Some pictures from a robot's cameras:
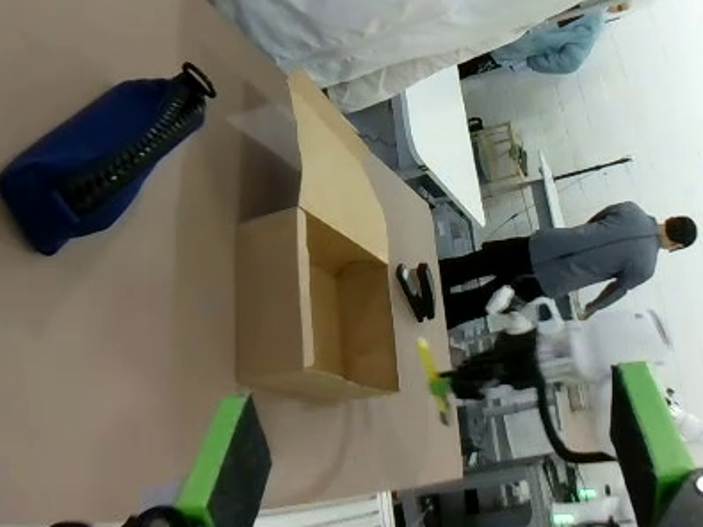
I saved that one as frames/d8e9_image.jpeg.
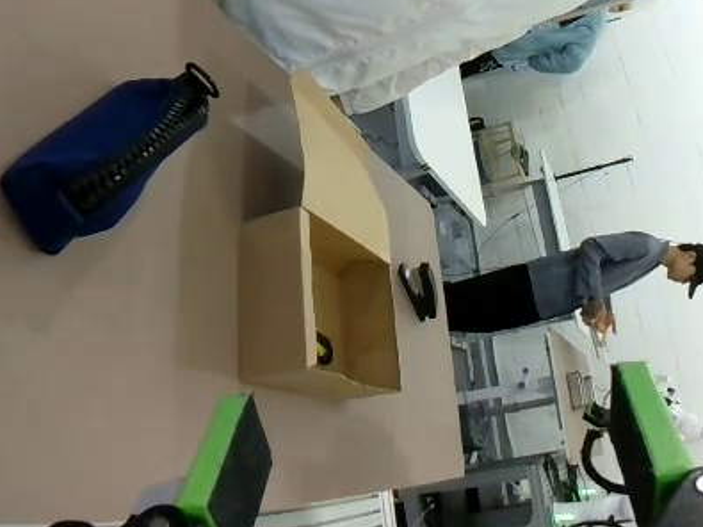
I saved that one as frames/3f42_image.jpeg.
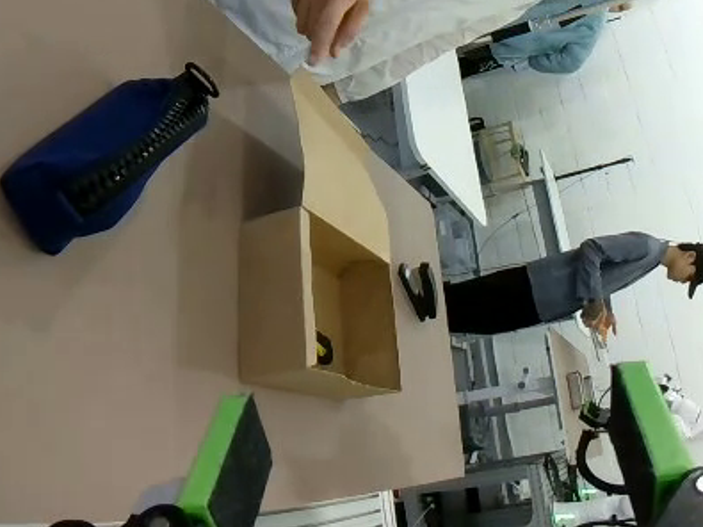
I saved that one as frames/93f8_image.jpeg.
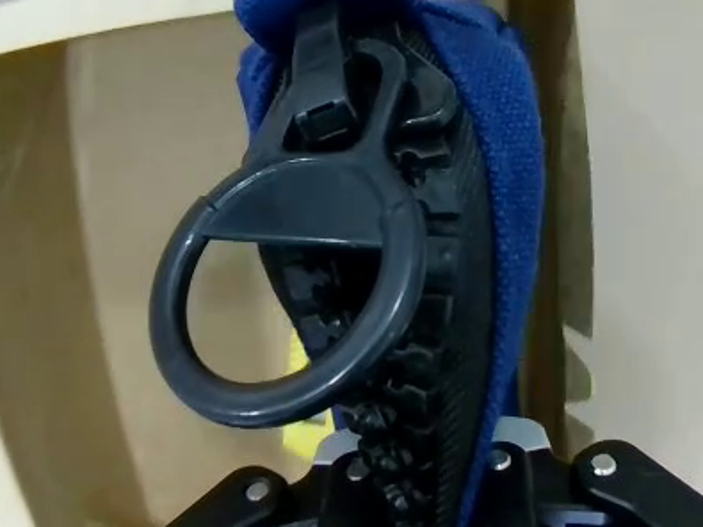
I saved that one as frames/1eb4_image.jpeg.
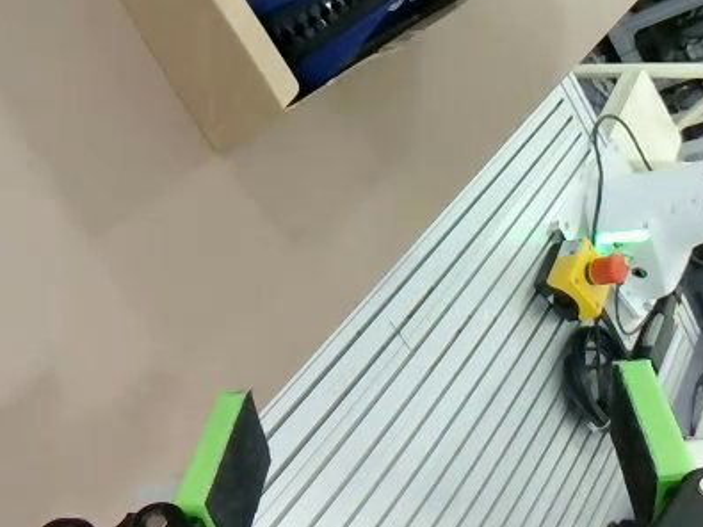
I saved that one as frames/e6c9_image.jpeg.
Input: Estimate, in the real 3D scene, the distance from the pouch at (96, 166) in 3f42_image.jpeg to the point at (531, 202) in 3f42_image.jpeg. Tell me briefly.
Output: The distance is about 162.5 inches.
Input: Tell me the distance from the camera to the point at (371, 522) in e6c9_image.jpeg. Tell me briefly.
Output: The depth is 23.4 inches.
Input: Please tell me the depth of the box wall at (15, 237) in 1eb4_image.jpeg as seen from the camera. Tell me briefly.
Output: About 8.0 inches.
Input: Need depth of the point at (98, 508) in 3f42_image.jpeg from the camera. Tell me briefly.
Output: About 18.4 inches from the camera.
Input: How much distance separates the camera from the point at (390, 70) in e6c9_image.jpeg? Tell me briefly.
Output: Maybe 19.4 inches.
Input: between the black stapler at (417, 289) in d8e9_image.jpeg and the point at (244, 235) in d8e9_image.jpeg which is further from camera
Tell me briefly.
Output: The black stapler at (417, 289) in d8e9_image.jpeg is more distant.
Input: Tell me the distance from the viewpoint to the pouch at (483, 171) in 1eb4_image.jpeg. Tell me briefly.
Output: 3.5 inches, roughly.
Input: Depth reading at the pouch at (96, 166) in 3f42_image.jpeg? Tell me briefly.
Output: That's 16.8 inches.
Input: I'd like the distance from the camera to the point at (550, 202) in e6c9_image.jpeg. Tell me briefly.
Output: It's roughly 32.3 inches from the lens.
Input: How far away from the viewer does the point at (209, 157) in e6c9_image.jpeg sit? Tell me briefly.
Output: Looks like 15.4 inches.
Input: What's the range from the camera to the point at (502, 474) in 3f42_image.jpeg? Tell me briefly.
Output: Estimated at 102.1 inches.
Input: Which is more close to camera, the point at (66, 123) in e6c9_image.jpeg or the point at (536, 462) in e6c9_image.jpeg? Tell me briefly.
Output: That's the point at (66, 123) in e6c9_image.jpeg.
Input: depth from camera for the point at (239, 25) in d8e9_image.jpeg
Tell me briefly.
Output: 35.1 inches, roughly.
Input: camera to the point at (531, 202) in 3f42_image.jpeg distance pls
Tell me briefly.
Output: The camera is 168.9 inches from the point at (531, 202) in 3f42_image.jpeg.
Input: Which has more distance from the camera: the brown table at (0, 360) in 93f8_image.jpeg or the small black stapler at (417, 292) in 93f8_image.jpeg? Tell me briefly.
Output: Probably the small black stapler.
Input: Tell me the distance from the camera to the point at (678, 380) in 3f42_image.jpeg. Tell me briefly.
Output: It's 150.3 inches away.
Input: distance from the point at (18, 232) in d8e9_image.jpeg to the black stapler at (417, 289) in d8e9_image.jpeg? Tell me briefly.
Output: It comes to 32.7 inches.
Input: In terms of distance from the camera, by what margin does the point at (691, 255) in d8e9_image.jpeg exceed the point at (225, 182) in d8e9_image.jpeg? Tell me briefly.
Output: Around 126.8 inches, I think.
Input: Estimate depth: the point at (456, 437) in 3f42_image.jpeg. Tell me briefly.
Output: 48.9 inches, roughly.
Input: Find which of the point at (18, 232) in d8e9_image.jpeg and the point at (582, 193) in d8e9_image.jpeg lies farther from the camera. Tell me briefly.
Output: I'd go with the point at (582, 193) in d8e9_image.jpeg.
